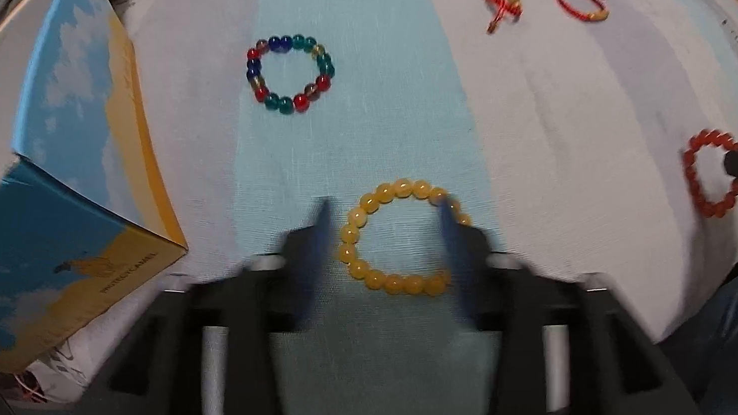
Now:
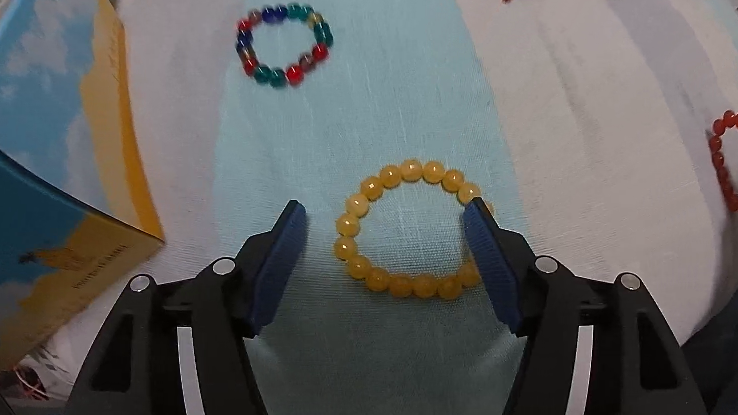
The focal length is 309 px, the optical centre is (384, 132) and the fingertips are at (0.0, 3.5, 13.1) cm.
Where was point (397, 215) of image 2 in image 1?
[391, 226]
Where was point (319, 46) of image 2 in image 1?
[322, 76]
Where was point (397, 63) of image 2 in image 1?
[390, 93]
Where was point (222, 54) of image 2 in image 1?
[233, 81]
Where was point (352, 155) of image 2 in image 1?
[352, 174]
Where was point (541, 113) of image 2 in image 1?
[516, 137]
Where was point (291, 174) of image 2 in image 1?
[300, 191]
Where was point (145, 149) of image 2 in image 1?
[164, 166]
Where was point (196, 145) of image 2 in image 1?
[214, 165]
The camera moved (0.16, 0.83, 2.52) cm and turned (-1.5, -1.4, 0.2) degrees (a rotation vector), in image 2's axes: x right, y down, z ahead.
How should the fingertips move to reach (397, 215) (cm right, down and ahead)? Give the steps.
Same point in image 1: (391, 226)
Lens distortion: small
Corrected for the turn = (391, 226) rotated by (1.5, 1.4, -0.2) degrees = (399, 217)
Parallax in x = 399 − 397 = 2 px, too small to triangulate
Estimated depth ≈ 12.8 cm
Right of the camera = (x − centre x) × depth / focal length = (397 − 384) × 12.8 / 309 = 0.5 cm
Down from the camera = (y − centre y) × depth / focal length = (215 − 132) × 12.8 / 309 = 3.4 cm
From the fingertips = (right, down, depth) − fingertips = (0.5, 3.4, 12.8) − (0.0, 3.5, 13.1) = (0.5, -0.1, -0.3) cm
Between the fingers? yes
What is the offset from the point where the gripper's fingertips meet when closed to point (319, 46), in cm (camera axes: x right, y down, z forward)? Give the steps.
Same point in image 1: (322, 76)
Lens distortion: too large to triangulate
Estimated depth ≈ 16.6 cm
Right of the camera ≈ -3.7 cm
Down from the camera ≈ -4.8 cm
From the fingertips = (right, down, depth) − fingertips = (-3.7, -4.8, 16.6) − (0.0, 3.5, 13.1) = (-3.7, -8.3, 3.5) cm
Between the fingers? no
